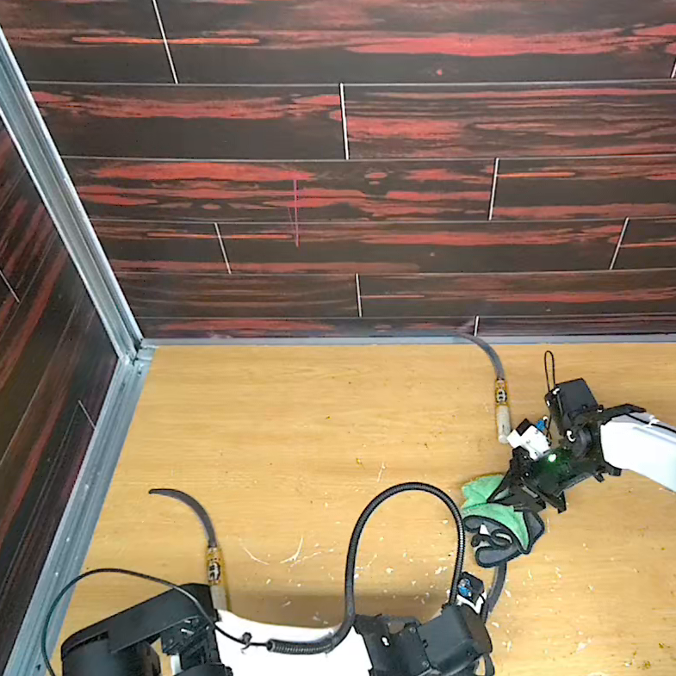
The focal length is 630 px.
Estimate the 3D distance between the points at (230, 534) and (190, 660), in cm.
50.9
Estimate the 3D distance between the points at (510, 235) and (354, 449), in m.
0.448
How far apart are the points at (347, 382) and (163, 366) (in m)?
0.364
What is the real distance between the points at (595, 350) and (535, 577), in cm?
49.1
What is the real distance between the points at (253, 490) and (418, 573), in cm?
30.1
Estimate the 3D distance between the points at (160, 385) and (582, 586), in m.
0.814
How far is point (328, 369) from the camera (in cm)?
118.4
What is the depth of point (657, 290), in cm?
116.7
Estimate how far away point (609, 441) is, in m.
0.740
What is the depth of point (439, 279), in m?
1.122
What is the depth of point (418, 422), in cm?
110.3
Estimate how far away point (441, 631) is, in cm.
65.1
